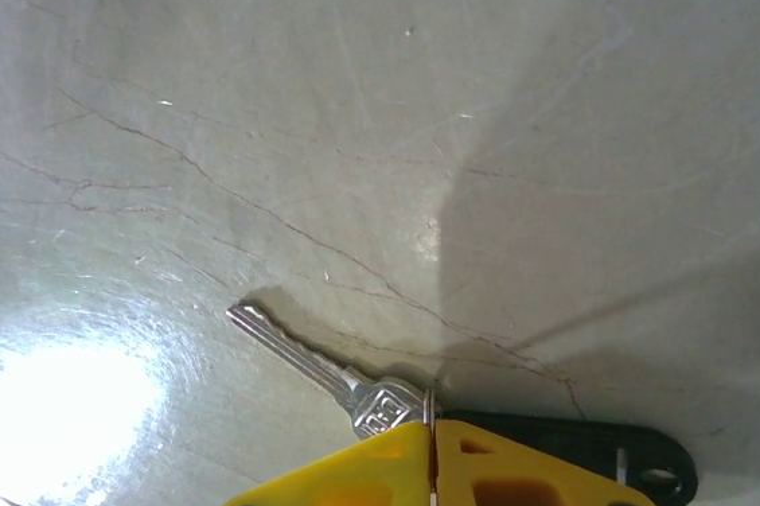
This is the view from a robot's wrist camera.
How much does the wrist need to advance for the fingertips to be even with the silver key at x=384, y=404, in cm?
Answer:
Roughly 1.3cm.
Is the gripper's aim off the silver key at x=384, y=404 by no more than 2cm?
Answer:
Yes.
